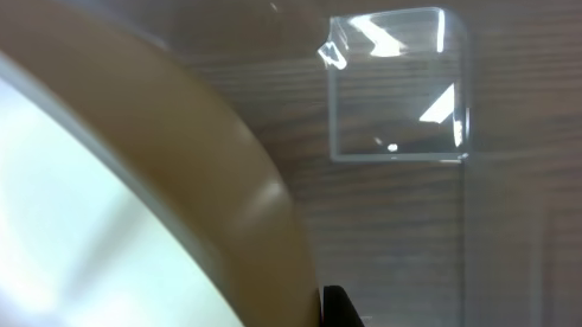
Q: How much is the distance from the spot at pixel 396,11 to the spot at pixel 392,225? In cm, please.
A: About 11.5 centimetres, straight-line.
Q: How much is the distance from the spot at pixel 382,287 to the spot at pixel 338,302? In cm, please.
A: About 14.4 centimetres, straight-line.
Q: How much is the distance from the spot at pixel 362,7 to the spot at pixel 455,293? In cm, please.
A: About 16.2 centimetres, straight-line.
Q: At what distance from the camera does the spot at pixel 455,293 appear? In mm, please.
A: It's about 199 millimetres away.
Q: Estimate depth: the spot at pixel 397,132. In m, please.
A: Estimated at 0.205 metres.
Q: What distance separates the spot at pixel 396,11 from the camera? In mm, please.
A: Approximately 202 millimetres.
